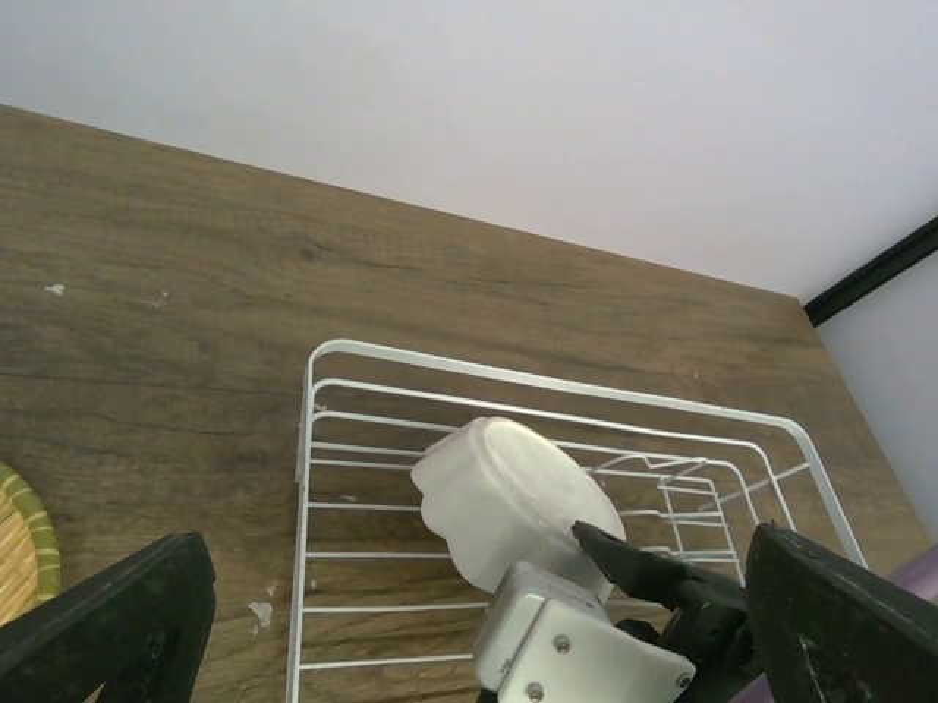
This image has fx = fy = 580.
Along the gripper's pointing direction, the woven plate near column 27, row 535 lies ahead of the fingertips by 5.7 inches.
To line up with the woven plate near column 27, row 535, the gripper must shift left.
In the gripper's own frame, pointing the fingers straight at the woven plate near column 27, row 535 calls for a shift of 8.8 inches to the left and 5.0 inches down.
